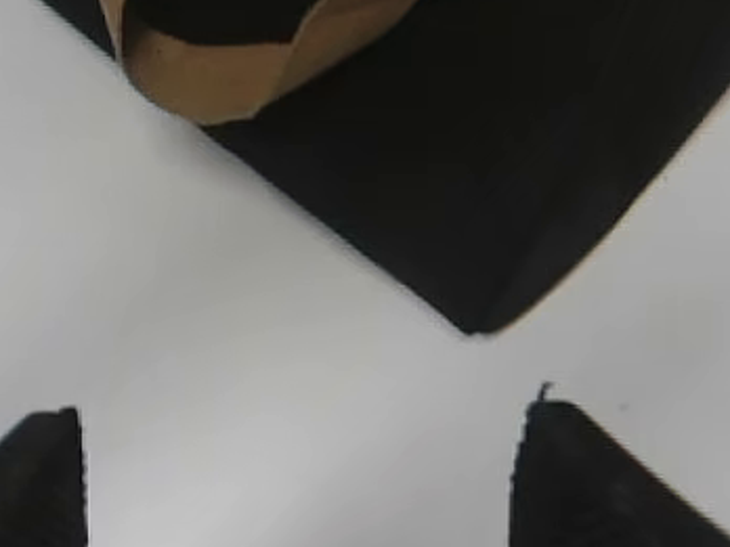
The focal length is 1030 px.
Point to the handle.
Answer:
(229,66)

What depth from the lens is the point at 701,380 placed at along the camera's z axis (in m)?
0.332

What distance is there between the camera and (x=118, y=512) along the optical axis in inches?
12.42

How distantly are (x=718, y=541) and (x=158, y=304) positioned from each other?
265mm

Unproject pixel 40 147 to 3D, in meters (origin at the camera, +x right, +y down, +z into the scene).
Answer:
(-0.112, -0.044, 0.352)

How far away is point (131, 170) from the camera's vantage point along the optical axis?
0.350 meters

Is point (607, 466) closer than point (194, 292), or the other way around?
point (607, 466)

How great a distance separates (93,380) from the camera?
1.078 feet

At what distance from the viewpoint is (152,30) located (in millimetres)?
310

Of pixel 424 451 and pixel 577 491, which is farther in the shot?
pixel 424 451

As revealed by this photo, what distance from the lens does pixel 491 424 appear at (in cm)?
32.5

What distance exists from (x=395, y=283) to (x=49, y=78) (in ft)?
0.465

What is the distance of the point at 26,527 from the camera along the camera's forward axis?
94 mm

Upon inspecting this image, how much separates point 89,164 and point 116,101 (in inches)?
0.98

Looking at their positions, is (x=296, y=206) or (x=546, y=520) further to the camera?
(x=296, y=206)

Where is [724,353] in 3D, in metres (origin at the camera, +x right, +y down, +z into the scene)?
(0.114, 0.025, 0.335)

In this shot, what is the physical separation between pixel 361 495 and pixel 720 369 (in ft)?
0.396

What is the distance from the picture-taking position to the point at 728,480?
0.323 metres
